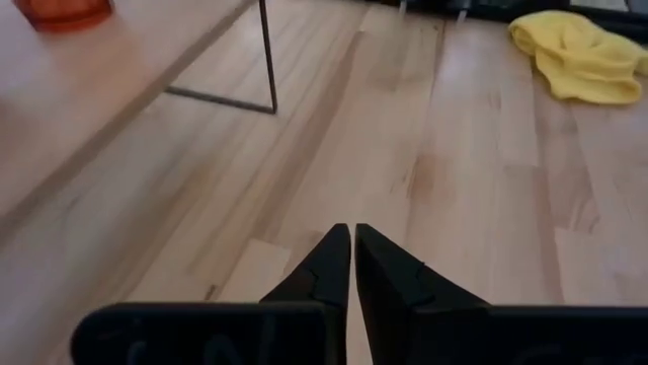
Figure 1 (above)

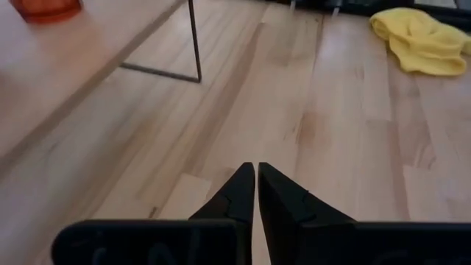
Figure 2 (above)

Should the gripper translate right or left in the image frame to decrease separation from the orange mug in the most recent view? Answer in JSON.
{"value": "left"}
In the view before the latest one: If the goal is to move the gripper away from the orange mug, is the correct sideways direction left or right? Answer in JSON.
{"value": "right"}
